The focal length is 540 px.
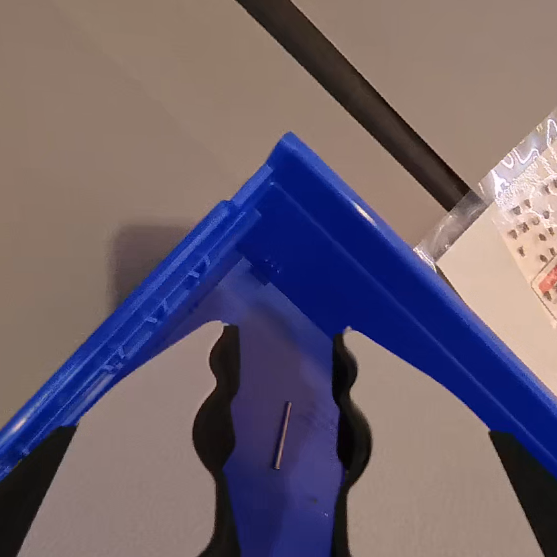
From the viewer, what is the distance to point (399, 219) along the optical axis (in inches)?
12.56

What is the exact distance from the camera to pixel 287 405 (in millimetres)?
276

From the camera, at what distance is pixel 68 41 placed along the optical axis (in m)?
0.292

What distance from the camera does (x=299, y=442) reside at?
0.274 m

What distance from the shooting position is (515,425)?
226 millimetres

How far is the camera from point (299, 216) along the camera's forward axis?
22.5cm

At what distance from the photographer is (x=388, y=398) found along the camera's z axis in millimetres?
98

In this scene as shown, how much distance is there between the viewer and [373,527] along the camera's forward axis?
7.0 cm
